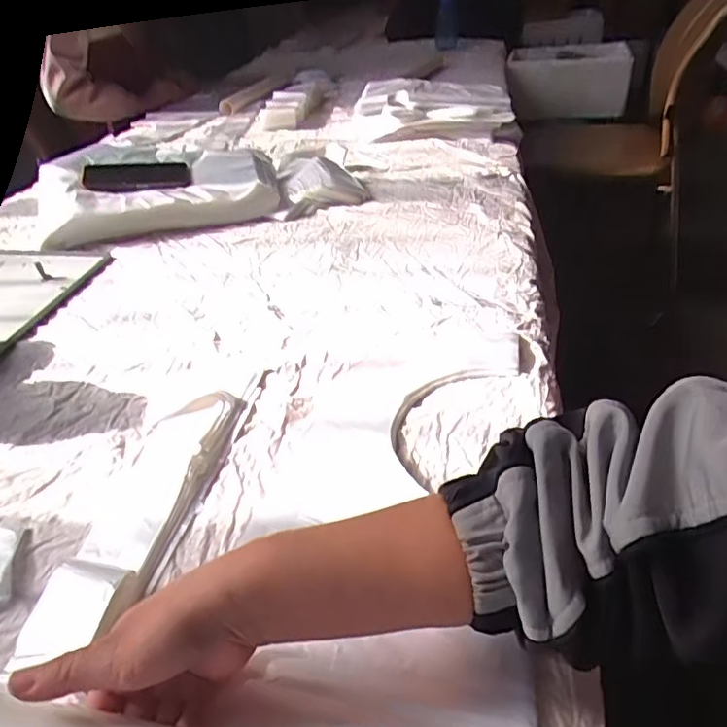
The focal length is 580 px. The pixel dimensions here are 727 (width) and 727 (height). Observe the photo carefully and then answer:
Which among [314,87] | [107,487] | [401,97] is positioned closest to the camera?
[107,487]

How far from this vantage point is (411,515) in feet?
1.012

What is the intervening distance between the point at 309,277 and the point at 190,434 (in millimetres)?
300

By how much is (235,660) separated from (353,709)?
0.260 feet

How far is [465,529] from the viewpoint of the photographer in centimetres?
29.1

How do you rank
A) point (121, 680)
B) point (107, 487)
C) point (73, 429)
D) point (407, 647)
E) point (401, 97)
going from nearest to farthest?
1. point (121, 680)
2. point (407, 647)
3. point (107, 487)
4. point (73, 429)
5. point (401, 97)

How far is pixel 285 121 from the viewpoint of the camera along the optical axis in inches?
52.83

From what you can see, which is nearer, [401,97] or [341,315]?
[341,315]

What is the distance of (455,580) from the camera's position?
0.292 m

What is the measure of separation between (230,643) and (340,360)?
0.330 m

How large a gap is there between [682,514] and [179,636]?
240 millimetres

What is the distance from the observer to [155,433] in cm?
52.5

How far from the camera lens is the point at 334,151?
3.405 feet

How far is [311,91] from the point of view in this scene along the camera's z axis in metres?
1.495

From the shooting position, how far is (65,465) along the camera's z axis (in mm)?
505

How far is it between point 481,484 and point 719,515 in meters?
0.112

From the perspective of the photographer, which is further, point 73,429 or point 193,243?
point 193,243

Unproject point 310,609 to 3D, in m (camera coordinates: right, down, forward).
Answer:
(-0.027, 0.127, 0.298)

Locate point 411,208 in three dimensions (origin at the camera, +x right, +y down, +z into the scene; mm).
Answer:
(74, -238, 889)

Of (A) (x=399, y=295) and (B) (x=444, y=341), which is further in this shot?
(A) (x=399, y=295)

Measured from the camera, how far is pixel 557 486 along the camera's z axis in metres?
0.283

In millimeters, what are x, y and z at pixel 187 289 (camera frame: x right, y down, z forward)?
(-227, -96, 745)

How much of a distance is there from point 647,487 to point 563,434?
0.054 metres
